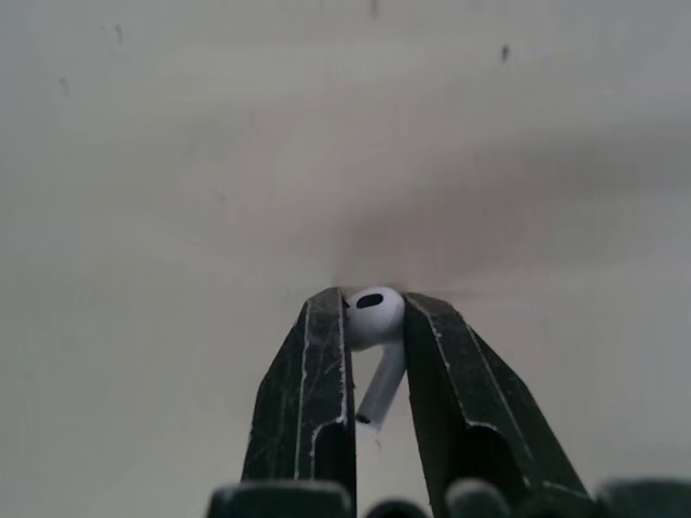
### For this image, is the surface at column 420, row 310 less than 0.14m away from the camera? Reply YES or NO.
YES.

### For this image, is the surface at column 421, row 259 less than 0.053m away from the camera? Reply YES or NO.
NO.

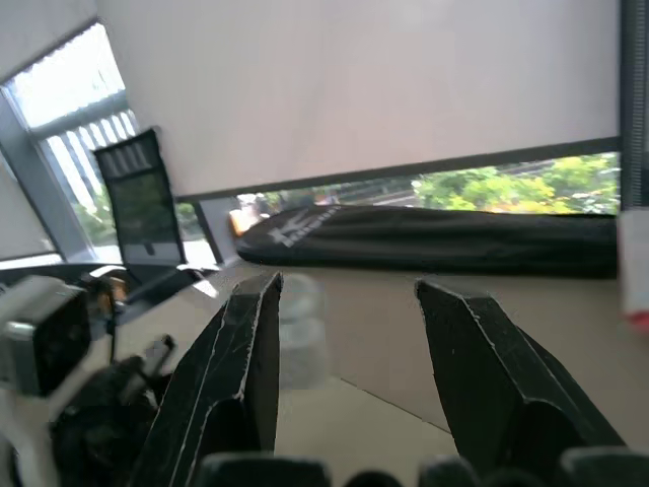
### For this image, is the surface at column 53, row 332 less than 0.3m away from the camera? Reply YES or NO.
YES.

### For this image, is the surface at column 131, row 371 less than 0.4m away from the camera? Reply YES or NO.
YES.

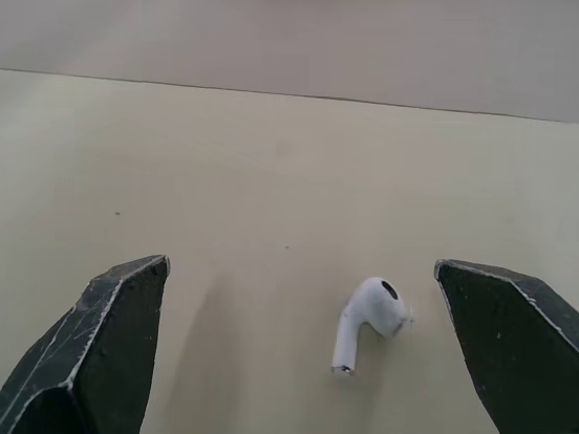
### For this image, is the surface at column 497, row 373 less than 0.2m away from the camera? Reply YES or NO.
YES.

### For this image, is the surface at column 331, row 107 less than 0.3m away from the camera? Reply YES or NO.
YES.

